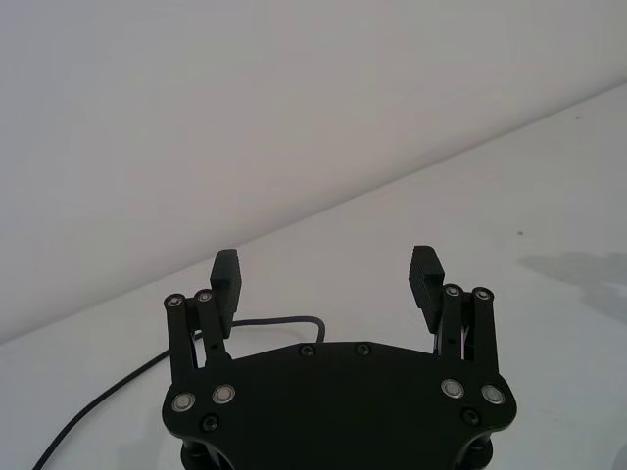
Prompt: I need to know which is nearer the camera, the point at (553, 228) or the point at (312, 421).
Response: The point at (312, 421), I think.

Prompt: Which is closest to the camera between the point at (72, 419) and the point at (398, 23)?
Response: The point at (72, 419) is in front.

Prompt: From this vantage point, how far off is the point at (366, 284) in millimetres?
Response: 394 mm or so.

